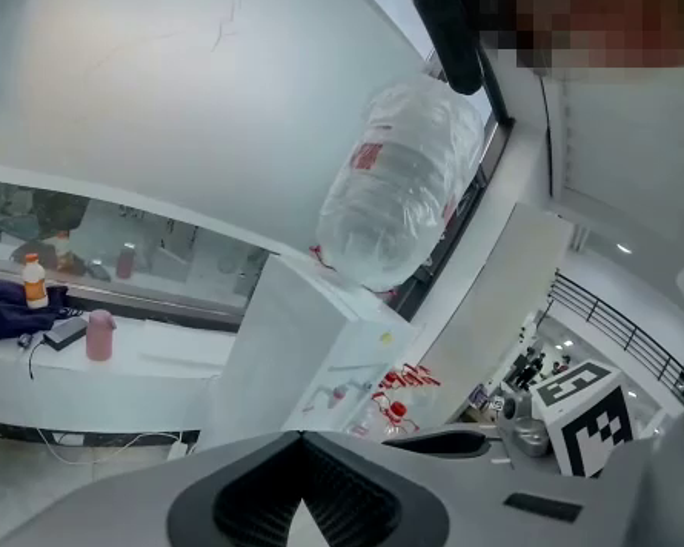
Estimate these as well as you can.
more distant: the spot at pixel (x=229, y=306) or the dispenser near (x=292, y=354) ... the spot at pixel (x=229, y=306)
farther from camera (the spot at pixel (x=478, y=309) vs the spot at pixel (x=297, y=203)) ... the spot at pixel (x=478, y=309)
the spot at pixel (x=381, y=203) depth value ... 43 cm
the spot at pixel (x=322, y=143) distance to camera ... 90 cm
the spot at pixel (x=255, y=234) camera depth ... 87 cm
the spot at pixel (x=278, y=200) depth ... 88 cm
